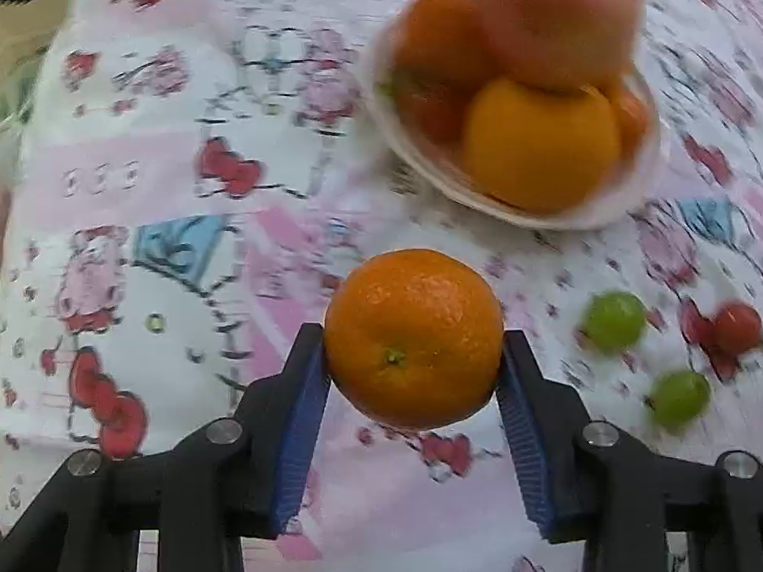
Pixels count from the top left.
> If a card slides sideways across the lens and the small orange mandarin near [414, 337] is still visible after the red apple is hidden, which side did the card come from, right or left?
right
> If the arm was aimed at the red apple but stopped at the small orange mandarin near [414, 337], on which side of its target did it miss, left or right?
left
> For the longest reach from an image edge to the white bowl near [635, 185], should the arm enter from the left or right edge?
left
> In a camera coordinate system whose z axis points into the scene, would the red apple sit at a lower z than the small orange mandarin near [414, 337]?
no
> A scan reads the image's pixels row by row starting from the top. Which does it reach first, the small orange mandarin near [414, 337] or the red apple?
the red apple
